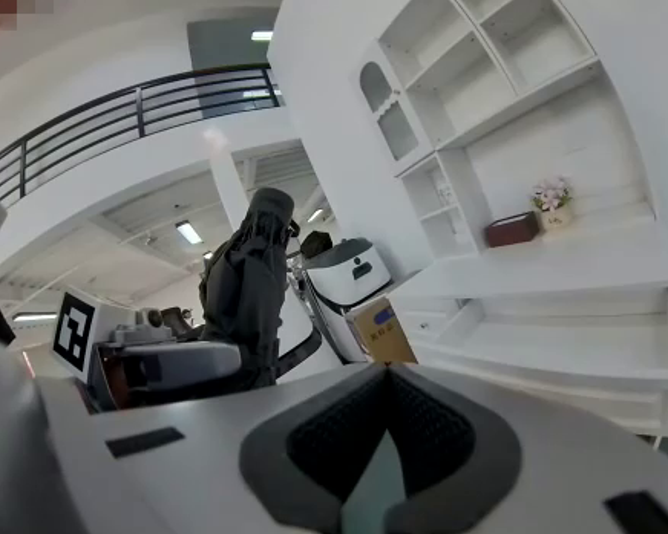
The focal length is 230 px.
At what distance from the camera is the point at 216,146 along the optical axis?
2086 mm

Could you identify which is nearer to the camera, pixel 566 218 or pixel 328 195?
pixel 566 218

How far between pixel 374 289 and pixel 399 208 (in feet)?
1.954

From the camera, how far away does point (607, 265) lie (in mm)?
297

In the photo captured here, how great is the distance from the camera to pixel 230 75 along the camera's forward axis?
2.314m

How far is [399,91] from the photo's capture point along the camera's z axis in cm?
84.0

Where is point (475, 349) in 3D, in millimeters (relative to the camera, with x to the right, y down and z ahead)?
(381, 240, 549)

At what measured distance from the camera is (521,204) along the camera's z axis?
0.797m

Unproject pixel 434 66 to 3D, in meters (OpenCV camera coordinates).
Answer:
(0.359, -0.812, 0.679)

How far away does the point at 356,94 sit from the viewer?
3.499 feet

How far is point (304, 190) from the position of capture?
433.1cm

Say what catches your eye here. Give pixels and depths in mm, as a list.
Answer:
- umbrella [248, 279]: 183 mm

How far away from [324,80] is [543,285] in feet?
6.810

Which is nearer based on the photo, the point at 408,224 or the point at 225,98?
the point at 408,224

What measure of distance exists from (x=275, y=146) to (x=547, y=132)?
2.445m

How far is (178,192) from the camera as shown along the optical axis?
2706 mm

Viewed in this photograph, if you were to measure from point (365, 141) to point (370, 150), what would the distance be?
0.259 feet

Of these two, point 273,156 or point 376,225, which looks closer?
point 376,225
